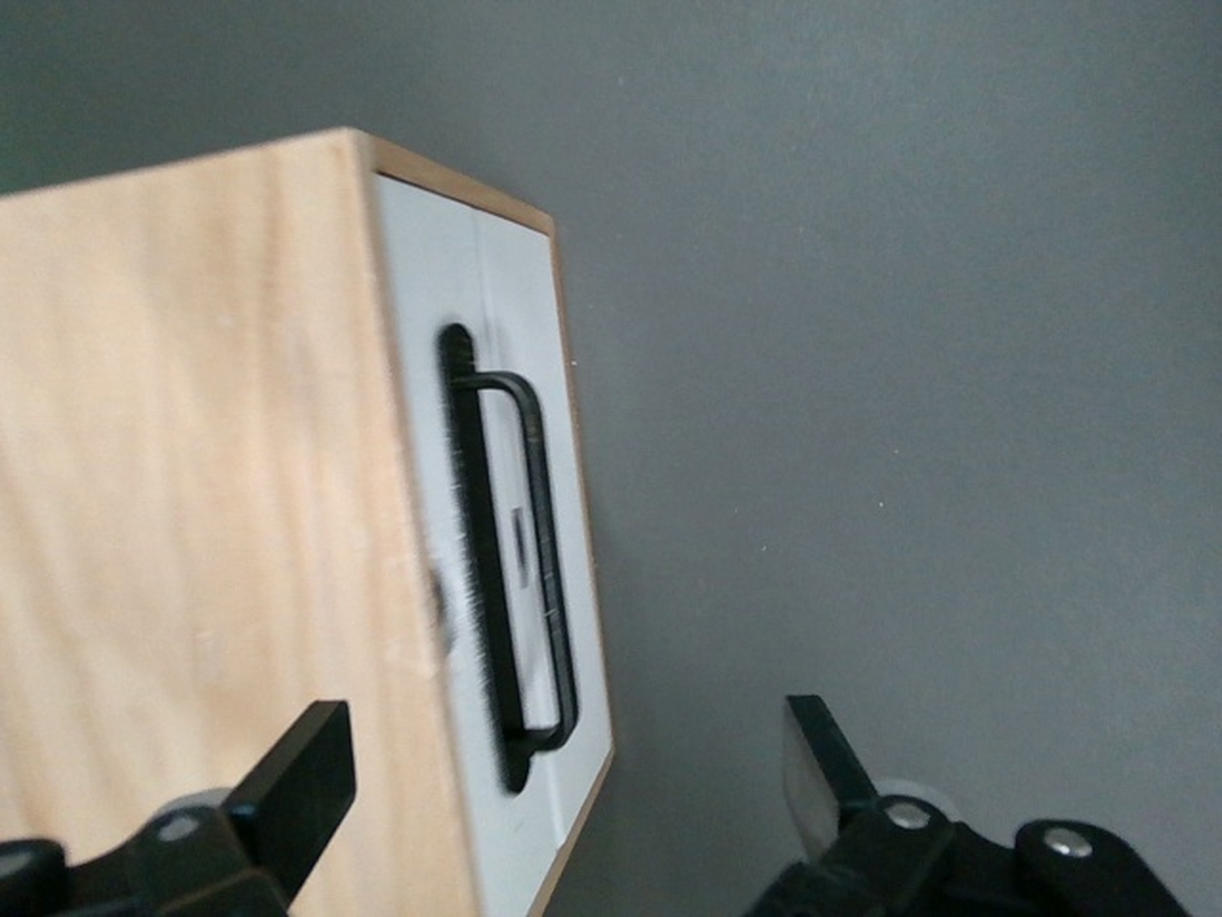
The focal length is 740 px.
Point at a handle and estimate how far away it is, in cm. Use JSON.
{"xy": [524, 744], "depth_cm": 32.3}
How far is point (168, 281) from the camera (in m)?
0.27
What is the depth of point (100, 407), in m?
0.28
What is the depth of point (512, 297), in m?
0.37
